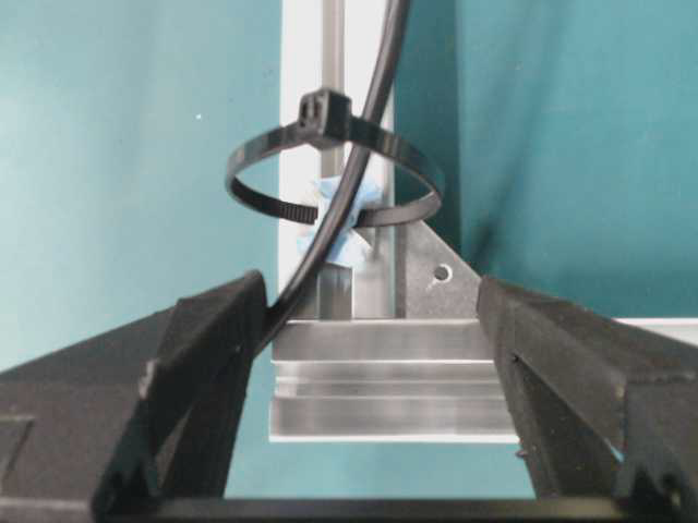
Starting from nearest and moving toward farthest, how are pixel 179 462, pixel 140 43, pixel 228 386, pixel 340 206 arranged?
pixel 179 462, pixel 228 386, pixel 340 206, pixel 140 43

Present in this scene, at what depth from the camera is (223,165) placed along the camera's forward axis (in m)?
0.212

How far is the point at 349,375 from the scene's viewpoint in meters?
0.172

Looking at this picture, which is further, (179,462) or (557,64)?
(557,64)

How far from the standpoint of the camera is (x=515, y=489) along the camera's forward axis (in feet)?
0.626

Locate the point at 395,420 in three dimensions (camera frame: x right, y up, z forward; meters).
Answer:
(0.012, -0.035, 0.168)

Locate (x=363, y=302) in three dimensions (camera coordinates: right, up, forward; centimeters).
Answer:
(0.5, -0.8, 17.3)

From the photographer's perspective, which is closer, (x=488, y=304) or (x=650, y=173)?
(x=488, y=304)

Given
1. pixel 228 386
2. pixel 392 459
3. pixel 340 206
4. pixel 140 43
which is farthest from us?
pixel 140 43

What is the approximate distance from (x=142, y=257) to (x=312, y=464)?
0.077 meters

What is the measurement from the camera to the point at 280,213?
0.166 metres

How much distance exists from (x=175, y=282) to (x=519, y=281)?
0.325ft

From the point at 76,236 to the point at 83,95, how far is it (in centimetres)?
4.5

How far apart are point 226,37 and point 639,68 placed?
126 mm

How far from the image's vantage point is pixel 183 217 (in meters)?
0.209

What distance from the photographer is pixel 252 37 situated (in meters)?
0.219

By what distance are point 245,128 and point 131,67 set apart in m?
0.042

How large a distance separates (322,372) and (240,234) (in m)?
0.055

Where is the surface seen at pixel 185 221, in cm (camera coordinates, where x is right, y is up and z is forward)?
(-4.7, 1.5, 20.9)

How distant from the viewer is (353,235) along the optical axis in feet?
0.547

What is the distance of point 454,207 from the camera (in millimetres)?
207

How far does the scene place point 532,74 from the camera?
214 mm
